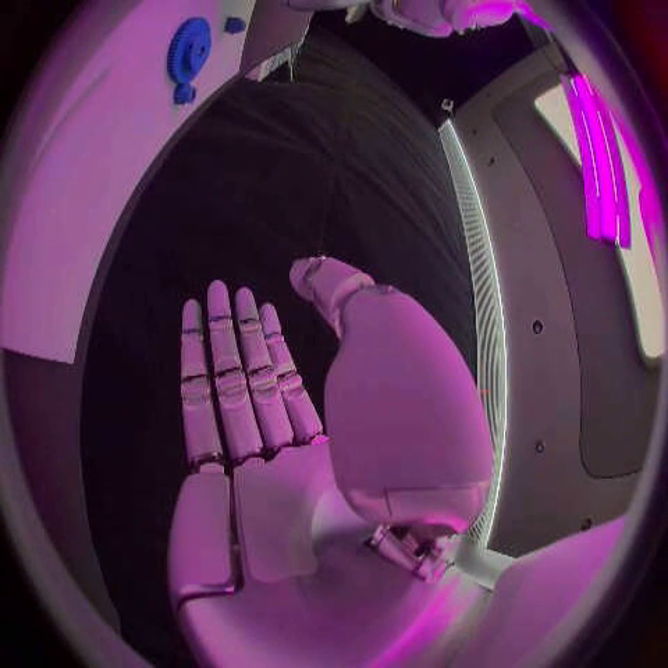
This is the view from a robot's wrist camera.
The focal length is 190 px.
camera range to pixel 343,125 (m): 0.730
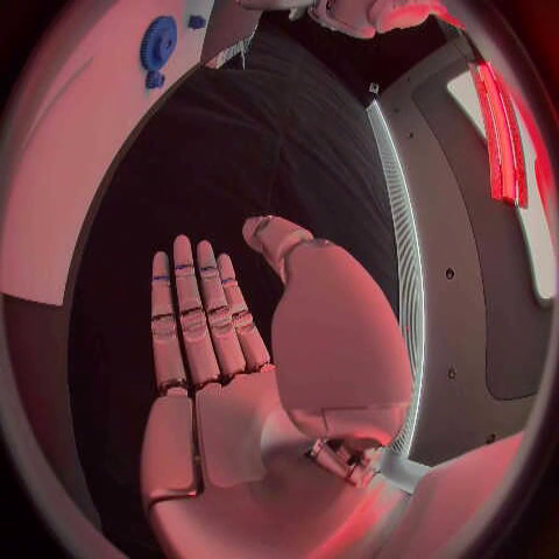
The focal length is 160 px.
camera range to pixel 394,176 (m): 1.233
